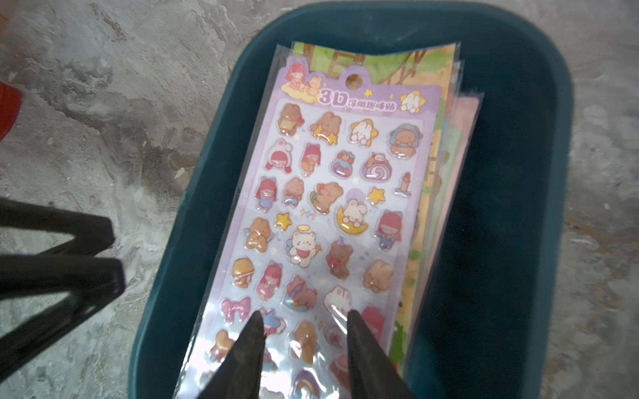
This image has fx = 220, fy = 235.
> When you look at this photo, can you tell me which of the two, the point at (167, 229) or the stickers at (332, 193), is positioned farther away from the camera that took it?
the point at (167, 229)
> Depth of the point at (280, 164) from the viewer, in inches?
5.3 in
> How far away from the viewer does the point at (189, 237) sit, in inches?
5.1 in
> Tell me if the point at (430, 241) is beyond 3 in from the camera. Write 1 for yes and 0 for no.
1
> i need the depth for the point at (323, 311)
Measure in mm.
118 mm
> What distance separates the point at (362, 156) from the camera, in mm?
127 mm
